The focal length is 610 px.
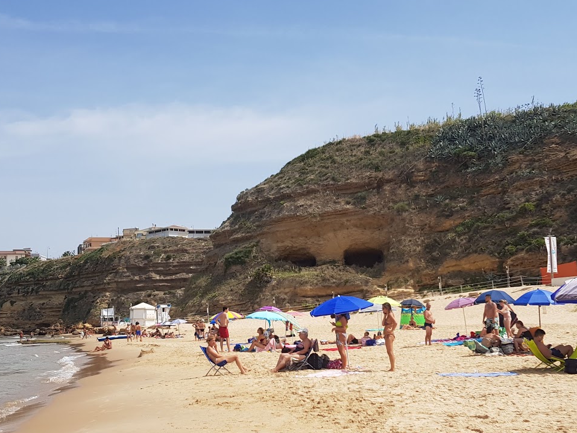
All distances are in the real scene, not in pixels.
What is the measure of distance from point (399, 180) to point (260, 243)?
1080cm

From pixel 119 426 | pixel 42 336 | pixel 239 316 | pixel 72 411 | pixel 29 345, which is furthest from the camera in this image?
pixel 42 336

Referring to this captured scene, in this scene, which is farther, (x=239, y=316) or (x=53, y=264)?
(x=53, y=264)

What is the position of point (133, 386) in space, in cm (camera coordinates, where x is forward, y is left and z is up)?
(1294, 335, -368)

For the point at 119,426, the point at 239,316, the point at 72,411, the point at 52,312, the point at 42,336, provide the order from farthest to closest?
the point at 52,312 → the point at 42,336 → the point at 239,316 → the point at 72,411 → the point at 119,426

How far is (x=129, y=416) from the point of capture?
9112mm

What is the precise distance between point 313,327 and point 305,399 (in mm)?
19069

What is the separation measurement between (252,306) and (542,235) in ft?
60.3

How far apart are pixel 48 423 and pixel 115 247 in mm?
52065

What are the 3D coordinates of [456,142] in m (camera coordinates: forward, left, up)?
(43.11, -11.55, 5.06)

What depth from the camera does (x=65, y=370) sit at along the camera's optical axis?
2025 centimetres

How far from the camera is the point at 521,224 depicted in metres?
36.0

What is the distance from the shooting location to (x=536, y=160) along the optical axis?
38.7 m

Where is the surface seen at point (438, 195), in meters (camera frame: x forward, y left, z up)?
(40.78, -9.86, 1.31)

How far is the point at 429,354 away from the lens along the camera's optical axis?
44.1 feet

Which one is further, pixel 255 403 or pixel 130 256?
pixel 130 256

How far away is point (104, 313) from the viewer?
48.6 meters

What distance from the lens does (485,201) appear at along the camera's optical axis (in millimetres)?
38695

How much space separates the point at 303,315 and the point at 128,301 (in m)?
24.2

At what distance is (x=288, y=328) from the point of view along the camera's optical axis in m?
21.3

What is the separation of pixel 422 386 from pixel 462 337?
8399 millimetres

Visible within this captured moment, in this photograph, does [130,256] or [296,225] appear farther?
[130,256]

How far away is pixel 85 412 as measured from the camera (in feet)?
33.1
